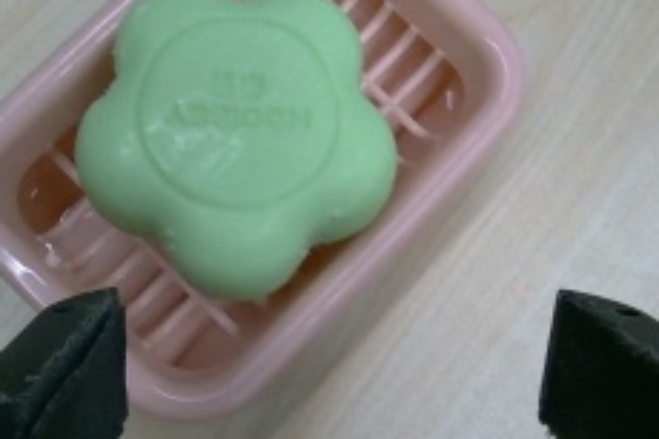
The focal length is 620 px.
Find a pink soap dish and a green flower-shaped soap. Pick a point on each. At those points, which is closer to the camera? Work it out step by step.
Pink soap dish: pixel (448, 110), depth ≈ 15.8 cm
Green flower-shaped soap: pixel (236, 147), depth ≈ 11.8 cm
Comparison: 11.8 < 15.8
Closer to the camera: green flower-shaped soap
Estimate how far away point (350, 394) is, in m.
0.166
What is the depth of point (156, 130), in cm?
11.8
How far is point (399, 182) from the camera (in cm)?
14.9
